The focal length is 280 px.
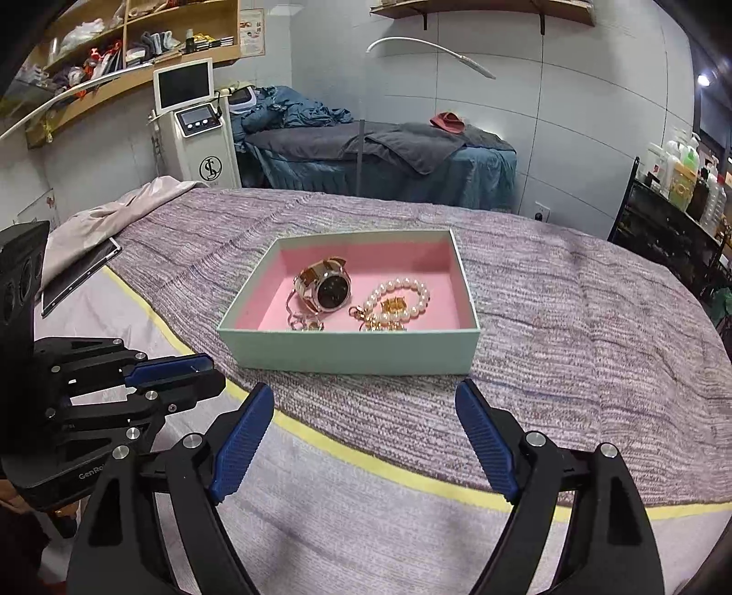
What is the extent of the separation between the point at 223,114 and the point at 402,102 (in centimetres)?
104.2

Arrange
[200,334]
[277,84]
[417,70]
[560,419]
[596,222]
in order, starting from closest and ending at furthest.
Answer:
[560,419] → [200,334] → [596,222] → [417,70] → [277,84]

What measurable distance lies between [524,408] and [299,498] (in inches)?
6.58

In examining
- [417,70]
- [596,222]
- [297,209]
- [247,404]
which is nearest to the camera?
[247,404]

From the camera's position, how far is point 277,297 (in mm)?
301

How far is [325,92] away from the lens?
178.5cm

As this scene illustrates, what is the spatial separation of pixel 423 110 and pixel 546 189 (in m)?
0.83

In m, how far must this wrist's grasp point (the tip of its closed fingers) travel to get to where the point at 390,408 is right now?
0.07

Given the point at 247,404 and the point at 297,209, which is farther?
the point at 297,209

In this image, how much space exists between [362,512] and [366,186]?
92.7cm

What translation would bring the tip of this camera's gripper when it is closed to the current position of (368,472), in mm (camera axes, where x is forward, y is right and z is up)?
(27, 1, -67)

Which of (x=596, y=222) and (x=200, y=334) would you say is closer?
(x=200, y=334)

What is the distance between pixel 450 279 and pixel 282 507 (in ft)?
0.86

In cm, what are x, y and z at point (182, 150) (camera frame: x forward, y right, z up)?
(99.8, -90.2, 77.4)

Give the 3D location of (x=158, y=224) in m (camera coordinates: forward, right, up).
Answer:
(0.479, -0.460, 0.188)

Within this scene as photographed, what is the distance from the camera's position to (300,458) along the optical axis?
0.17m

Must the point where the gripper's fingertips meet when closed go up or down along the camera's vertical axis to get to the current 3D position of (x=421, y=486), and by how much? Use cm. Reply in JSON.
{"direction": "down", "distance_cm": 7.3}

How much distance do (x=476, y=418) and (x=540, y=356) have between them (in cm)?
16.0

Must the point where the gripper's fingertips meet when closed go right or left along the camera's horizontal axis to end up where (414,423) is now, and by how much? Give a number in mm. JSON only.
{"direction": "right", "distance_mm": 32}

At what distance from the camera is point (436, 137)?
76.2 centimetres

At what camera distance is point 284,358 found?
0.21 meters

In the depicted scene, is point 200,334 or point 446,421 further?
point 200,334

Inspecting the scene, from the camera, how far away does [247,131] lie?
152.2 centimetres

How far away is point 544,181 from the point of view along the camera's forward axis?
1.01 m

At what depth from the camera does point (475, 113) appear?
43.08 inches

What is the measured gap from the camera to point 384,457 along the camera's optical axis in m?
0.16

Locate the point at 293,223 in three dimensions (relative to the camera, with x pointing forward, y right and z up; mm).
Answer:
(418, -115, 133)
